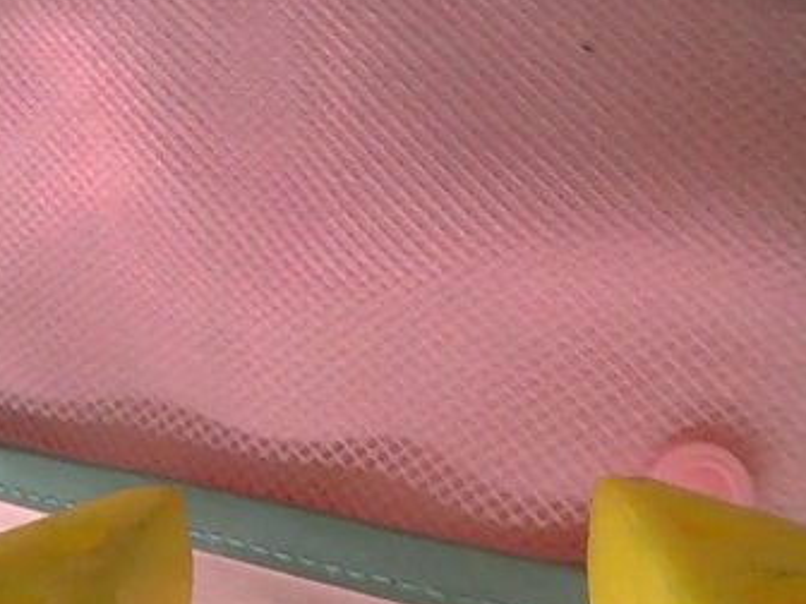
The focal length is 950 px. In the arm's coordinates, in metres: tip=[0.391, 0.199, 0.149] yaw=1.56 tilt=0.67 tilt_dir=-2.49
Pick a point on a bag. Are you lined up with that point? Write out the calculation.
Bag: pixel (329, 214)
Spot straight below the gripper: (531, 433)
Offset right in the picture ~ -0.029 m
Offset up in the picture ~ 0.033 m
Picture right, in the arm's axes = (cos(yaw), sin(yaw)) = (cos(1.56), sin(1.56)) = (0.011, 1.000)
Picture up, in the arm's axes = (-sin(yaw), cos(yaw)) = (-1.000, 0.011)
Move = offset right * picture right + offset up * picture up = -0.029 * (0.011, 1.000) + 0.033 * (-1.000, 0.011) = (-0.033, -0.029) m
Target = tip + move = (0.391, 0.199) + (-0.033, -0.029) = (0.358, 0.170) m
Length of the move = sqrt((-0.033)**2 + (-0.029)**2) = 0.044 m
Lined up (within 0.02 m)? 0.044 >= 0.02, so no
